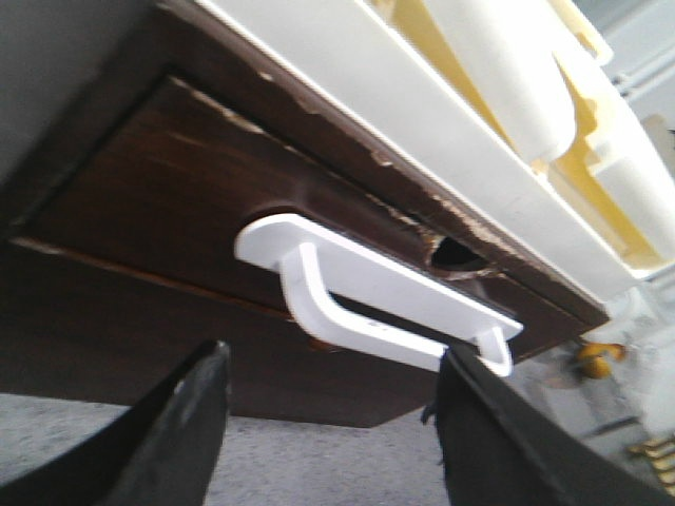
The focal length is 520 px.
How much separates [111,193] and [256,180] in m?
0.044

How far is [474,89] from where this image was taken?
176 mm

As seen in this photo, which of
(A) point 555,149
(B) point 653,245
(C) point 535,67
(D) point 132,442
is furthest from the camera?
(B) point 653,245

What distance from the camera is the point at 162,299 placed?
8.14 inches

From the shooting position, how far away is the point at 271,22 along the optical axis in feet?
0.445

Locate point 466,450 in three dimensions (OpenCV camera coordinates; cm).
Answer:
(2.5, 4.2, 10.1)

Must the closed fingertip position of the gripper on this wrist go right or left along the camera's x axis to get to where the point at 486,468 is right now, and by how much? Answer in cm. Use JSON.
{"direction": "right", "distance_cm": 2.6}

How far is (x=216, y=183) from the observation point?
164 mm

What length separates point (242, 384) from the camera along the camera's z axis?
0.966 feet

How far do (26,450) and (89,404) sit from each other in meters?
0.036

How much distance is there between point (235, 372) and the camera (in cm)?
27.9

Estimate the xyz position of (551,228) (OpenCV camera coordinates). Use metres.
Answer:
(0.100, -0.002, 0.245)

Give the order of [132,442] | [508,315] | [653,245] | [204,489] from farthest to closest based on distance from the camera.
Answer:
[508,315]
[653,245]
[204,489]
[132,442]

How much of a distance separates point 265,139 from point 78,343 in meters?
0.131

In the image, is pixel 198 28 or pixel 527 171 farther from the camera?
pixel 527 171

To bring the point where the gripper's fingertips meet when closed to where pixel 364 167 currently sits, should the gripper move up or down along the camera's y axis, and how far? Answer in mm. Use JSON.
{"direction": "up", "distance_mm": 55}

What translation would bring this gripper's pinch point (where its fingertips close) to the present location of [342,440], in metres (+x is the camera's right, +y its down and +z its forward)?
(0.004, 0.132, 0.298)

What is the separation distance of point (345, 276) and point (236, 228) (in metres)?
0.054

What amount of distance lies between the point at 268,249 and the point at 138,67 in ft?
0.267

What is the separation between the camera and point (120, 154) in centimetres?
14.7

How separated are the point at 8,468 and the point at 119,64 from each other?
0.202m

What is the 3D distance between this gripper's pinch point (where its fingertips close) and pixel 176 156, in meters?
0.081

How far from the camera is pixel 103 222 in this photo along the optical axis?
0.167 meters

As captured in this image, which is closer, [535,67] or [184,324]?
[535,67]

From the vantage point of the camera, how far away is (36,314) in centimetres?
19.7

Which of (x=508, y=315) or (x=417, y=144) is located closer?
(x=417, y=144)

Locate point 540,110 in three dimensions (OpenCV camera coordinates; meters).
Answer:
(0.071, -0.043, 0.185)
